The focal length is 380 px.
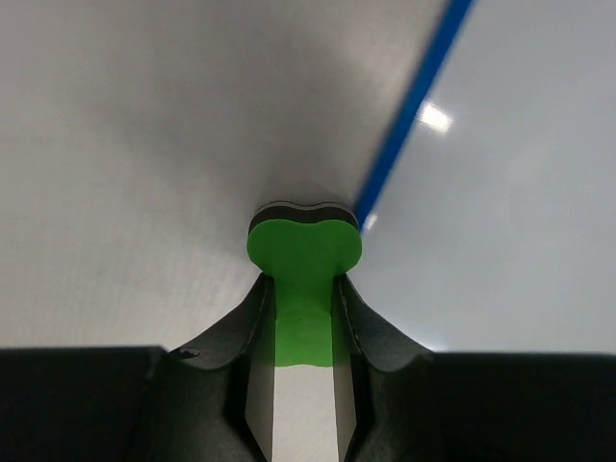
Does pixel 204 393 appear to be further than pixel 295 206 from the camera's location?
No

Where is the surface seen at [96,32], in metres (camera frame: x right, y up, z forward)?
(-0.063, 0.060, 0.110)

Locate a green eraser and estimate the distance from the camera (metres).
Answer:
[304, 250], 0.137 metres

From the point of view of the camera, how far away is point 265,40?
11.3 centimetres

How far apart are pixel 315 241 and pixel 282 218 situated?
0.014 m

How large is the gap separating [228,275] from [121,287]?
4.6 centimetres

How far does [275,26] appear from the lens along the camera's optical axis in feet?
0.365

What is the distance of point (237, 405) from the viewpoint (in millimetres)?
63

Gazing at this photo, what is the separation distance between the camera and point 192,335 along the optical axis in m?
0.177

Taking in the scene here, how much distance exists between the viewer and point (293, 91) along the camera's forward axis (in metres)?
0.122

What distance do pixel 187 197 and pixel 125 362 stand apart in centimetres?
11.4

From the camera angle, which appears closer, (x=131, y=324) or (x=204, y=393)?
(x=204, y=393)

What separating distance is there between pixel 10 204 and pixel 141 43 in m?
0.080

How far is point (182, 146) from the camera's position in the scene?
13.0 cm

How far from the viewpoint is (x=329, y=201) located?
14.3 centimetres

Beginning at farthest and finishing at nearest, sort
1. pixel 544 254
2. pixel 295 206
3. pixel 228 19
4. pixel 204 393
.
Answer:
pixel 544 254, pixel 295 206, pixel 228 19, pixel 204 393

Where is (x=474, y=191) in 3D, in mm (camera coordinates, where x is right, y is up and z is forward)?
(63, 18, 144)

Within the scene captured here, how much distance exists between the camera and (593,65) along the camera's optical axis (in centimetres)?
12.2
